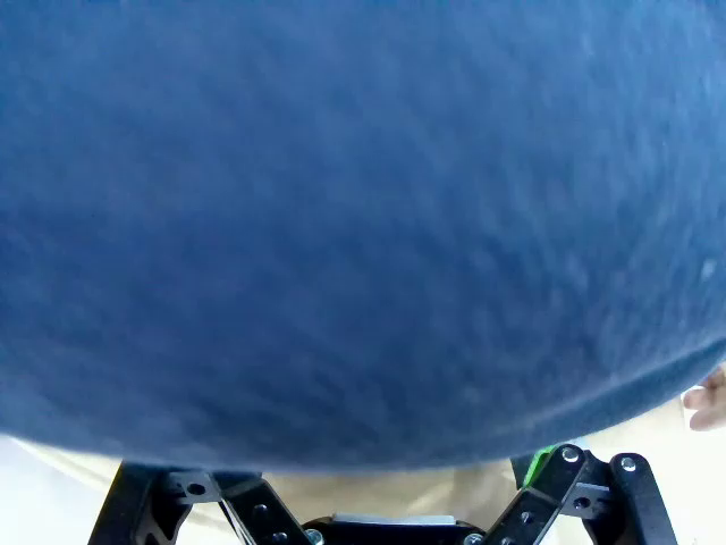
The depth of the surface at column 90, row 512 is 19 cm.
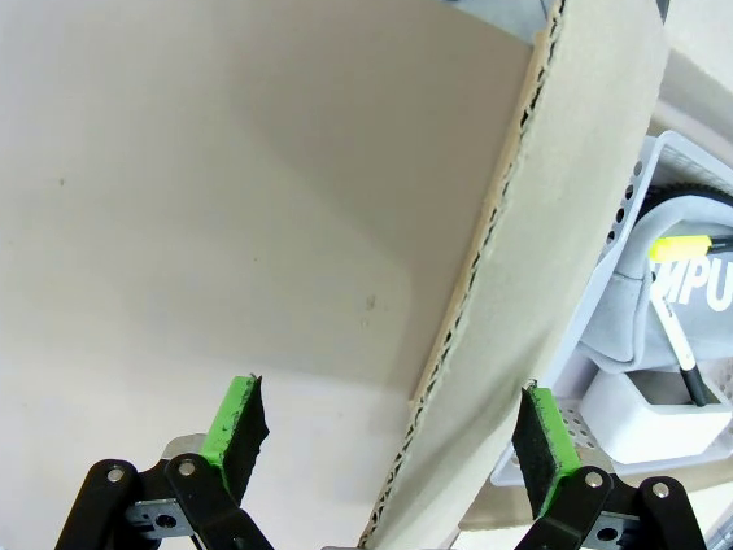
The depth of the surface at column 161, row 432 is 30 cm.
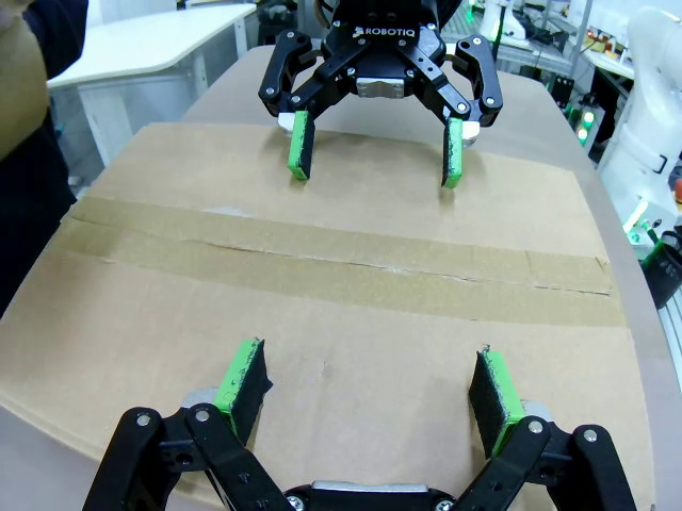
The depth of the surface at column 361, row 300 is 18 cm.
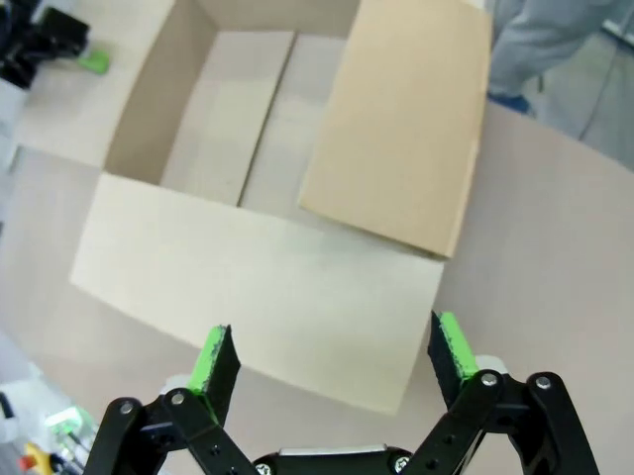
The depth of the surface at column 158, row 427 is 9 cm.
